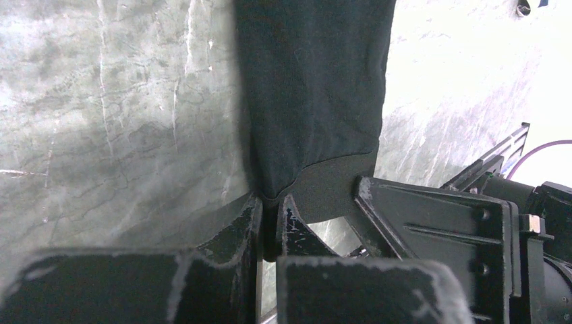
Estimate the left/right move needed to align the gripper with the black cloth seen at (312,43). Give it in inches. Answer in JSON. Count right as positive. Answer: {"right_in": 0.8}
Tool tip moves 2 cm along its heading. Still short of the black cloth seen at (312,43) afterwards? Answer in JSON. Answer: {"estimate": true}
